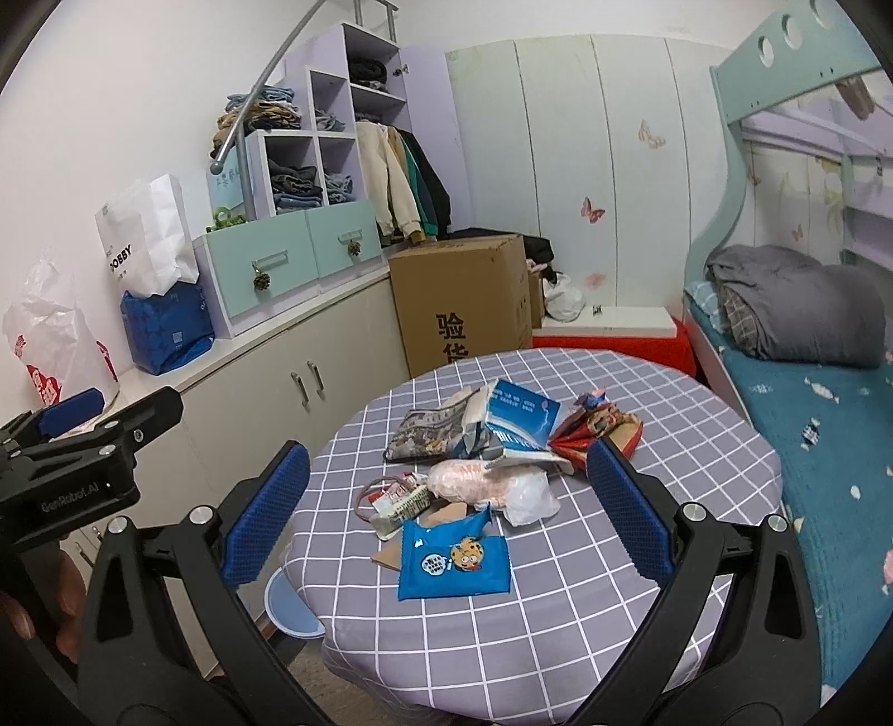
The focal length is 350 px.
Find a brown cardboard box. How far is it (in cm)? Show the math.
Position in the image: (537, 306)
Edges: (535, 272), (537, 327)
Span in the image = √((537 − 535)² + (327 − 272)²) = 55 px
Physical span ≈ 25.3 cm
Distance from the camera = focal length × physical span / span in the image = 350 × 25.3 / 55 = 161.0 cm
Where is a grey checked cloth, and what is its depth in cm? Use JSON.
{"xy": [559, 614], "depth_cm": 19.3}
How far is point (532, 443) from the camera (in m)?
0.329
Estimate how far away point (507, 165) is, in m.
1.566
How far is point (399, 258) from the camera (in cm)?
121.7
